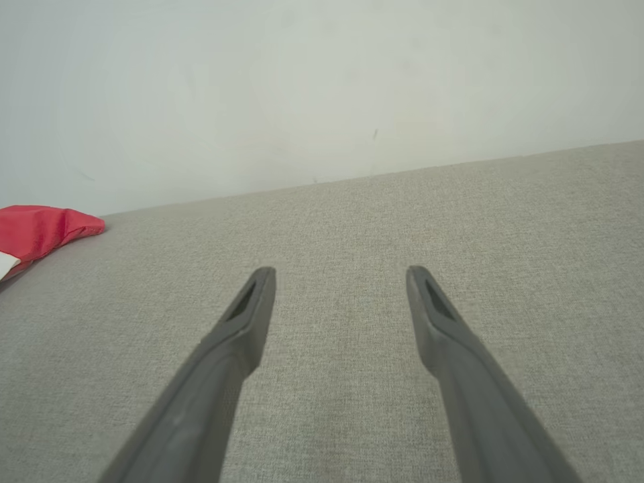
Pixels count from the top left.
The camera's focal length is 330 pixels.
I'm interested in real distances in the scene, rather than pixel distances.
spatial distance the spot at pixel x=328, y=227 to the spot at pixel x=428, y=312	22.9 cm
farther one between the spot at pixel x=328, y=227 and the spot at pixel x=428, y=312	The spot at pixel x=328, y=227
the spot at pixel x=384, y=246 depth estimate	26.7 cm
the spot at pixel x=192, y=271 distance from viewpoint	30.4 cm
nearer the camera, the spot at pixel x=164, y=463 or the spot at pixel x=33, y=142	The spot at pixel x=164, y=463
